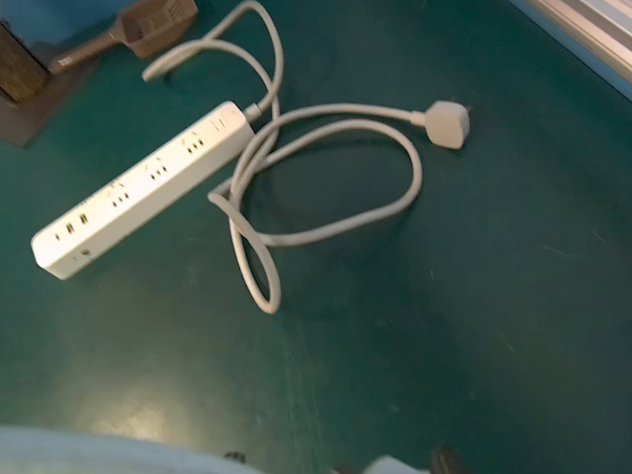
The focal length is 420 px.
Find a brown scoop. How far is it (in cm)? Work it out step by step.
Location: (153, 25)
Edges: (62, 73), (195, 2)
Size in the image = sqrt((195 - 62)**2 + (73 - 2)**2) = 151 px
True size ~ 20.0 cm
Depth = focal length * true size / size in the image = 420 * 20.0 / 151 = 55.6 cm
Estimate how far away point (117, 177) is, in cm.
44.4
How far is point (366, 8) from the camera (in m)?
0.49
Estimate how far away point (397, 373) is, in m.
0.29
